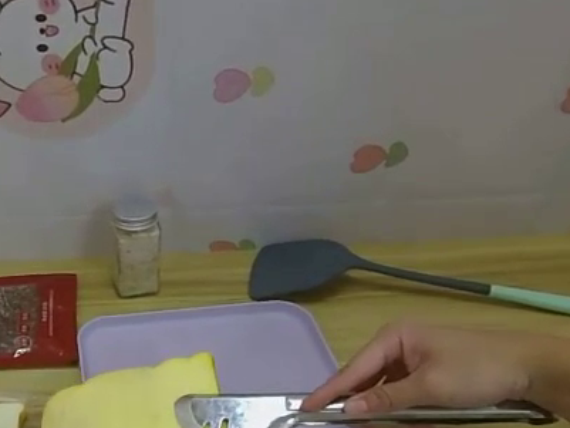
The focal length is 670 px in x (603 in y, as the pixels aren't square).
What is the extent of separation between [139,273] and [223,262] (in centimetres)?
11.5

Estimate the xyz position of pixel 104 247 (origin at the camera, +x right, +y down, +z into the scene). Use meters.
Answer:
(-0.182, 0.034, 0.702)

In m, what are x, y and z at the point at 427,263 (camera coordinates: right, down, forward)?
(0.131, 0.057, 0.736)

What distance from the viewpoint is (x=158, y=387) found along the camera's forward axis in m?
0.484

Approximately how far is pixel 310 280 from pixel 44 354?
272mm

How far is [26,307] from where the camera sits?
0.611m

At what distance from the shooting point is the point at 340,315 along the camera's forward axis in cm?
65.4

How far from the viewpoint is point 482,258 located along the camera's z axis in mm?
750

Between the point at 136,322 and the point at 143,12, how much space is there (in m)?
0.289

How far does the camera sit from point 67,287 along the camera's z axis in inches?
25.67

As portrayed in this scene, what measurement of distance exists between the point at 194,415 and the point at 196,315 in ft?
0.564

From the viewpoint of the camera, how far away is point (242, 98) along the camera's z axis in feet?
2.074

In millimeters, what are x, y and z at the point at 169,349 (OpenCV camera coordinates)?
(-94, 130, 585)

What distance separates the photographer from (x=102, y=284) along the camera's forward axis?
0.674 m

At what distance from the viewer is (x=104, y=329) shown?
0.597 m

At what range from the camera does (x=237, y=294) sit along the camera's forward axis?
2.264ft
